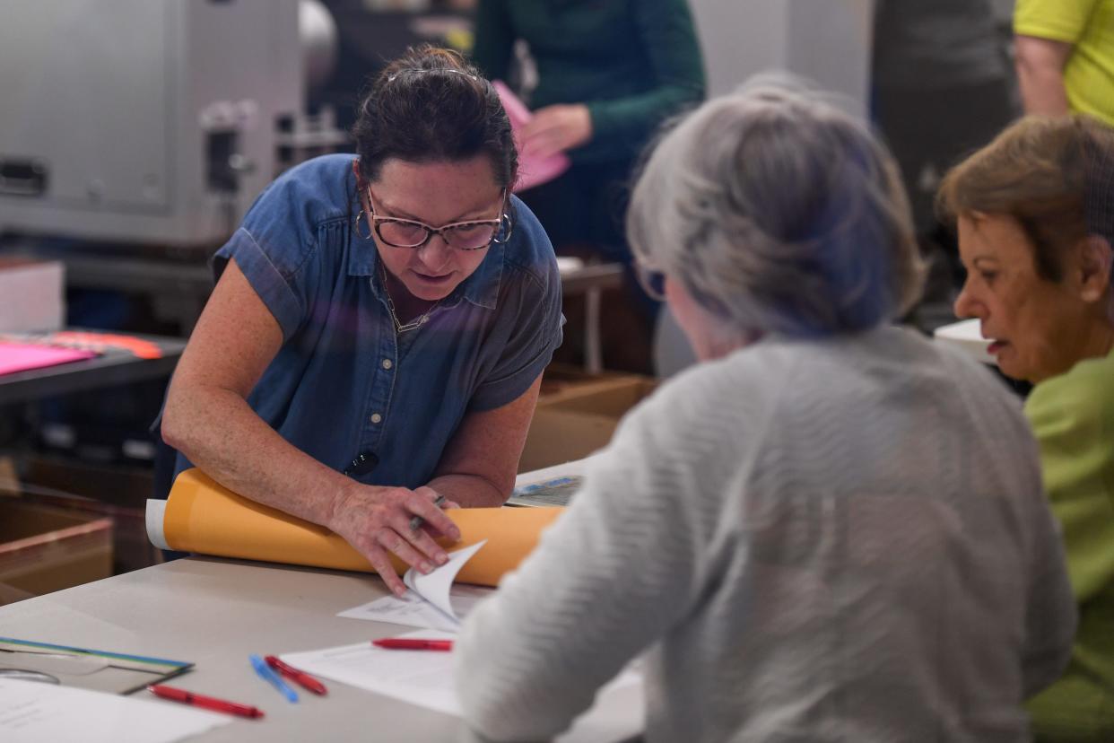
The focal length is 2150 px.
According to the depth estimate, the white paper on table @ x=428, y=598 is 7.1 feet from the camera.
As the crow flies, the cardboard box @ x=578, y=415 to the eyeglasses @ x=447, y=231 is 3.0 feet.
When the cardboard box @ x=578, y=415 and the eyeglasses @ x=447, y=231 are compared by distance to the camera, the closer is the eyeglasses.
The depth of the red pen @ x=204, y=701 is 6.3 feet.
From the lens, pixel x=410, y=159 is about 7.7 feet away.
